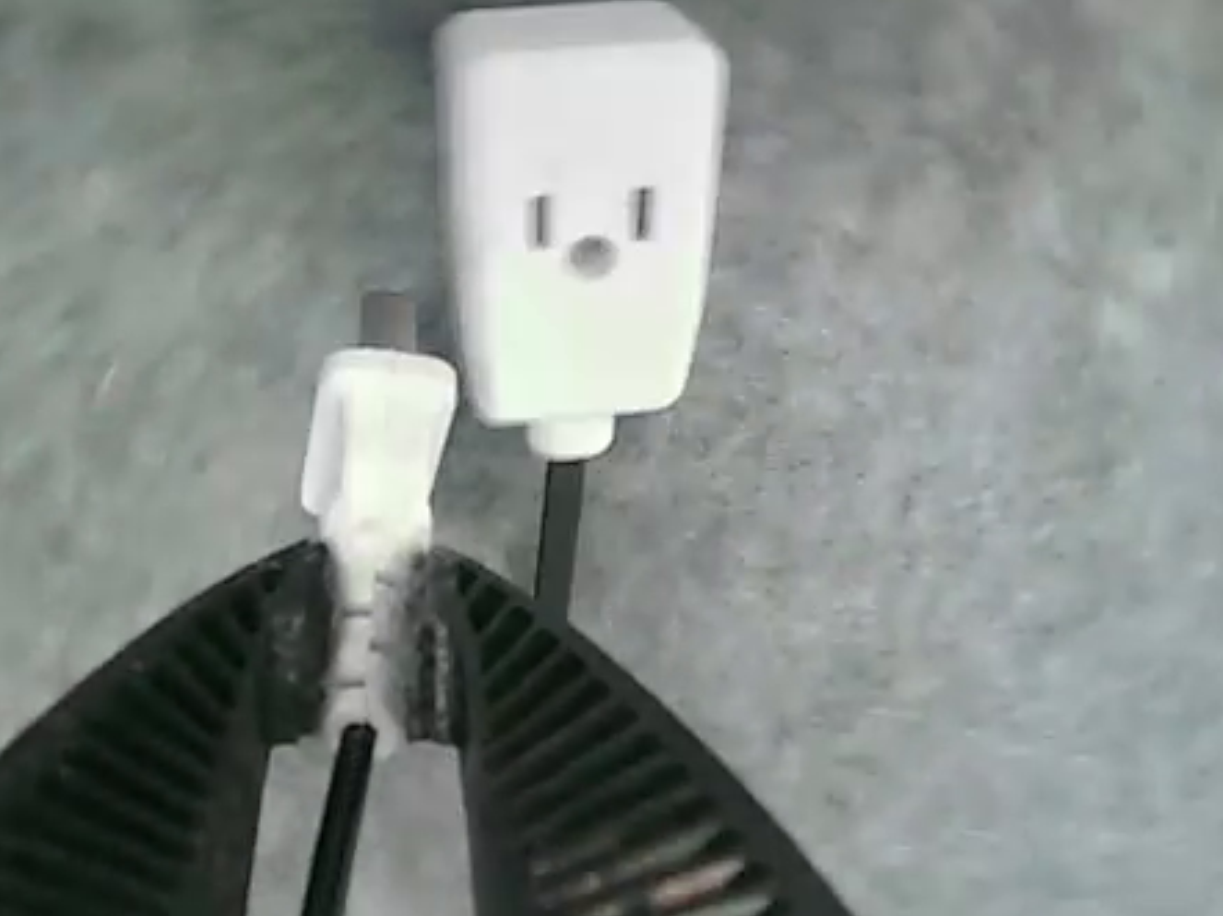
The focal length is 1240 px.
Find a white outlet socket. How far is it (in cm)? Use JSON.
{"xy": [579, 217], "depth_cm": 14.9}
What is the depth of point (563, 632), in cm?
11.7
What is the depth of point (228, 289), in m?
0.167
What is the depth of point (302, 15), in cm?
15.4
